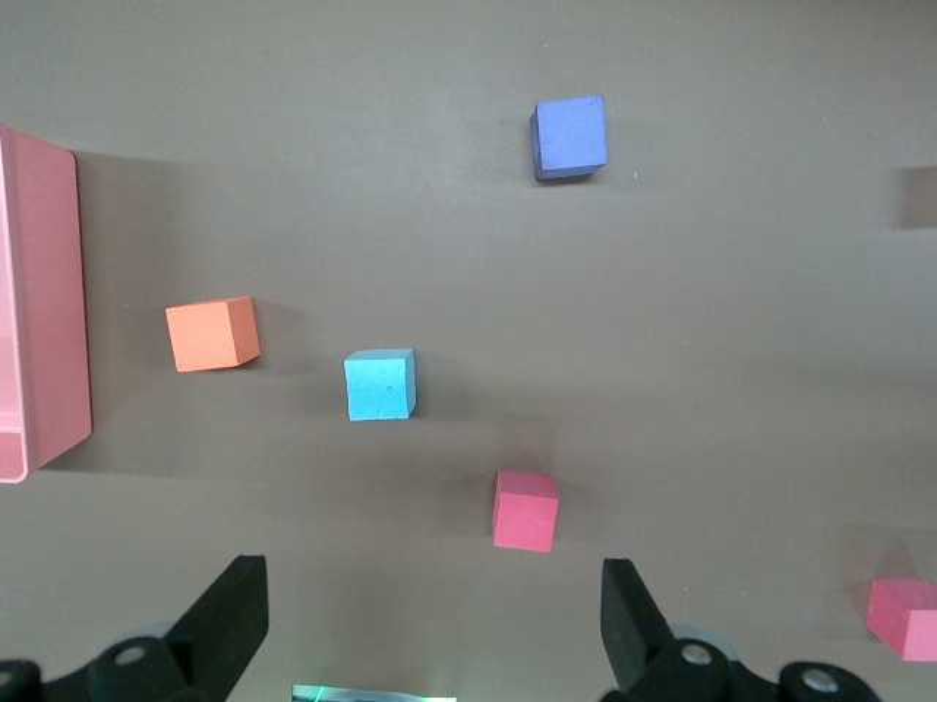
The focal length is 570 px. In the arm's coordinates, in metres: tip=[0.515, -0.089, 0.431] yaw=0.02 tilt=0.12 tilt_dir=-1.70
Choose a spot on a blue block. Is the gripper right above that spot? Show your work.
Blue block: at (567, 127)
Spot straight below the gripper: (470, 330)
Error right in the image ~ 0.091 m
Error up in the image ~ 0.189 m
Image right, in the arm's axes = (cos(yaw), sin(yaw)) = (cos(0.02), sin(0.02)) = (1.000, 0.020)
Image up, in the arm's axes = (-sin(yaw), cos(yaw)) = (-0.020, 1.000)
Move = error right * image right + error up * image up = 0.091 * (1.000, 0.020) + 0.189 * (-0.020, 1.000) = (0.087, 0.191) m
New position = tip + move = (0.515, -0.089) + (0.087, 0.191) = (0.602, 0.102) m
Length of the move = sqrt(0.087**2 + 0.191**2) = 0.210 m
Lined up (within 0.02 m)? 0.210 >= 0.02, so no
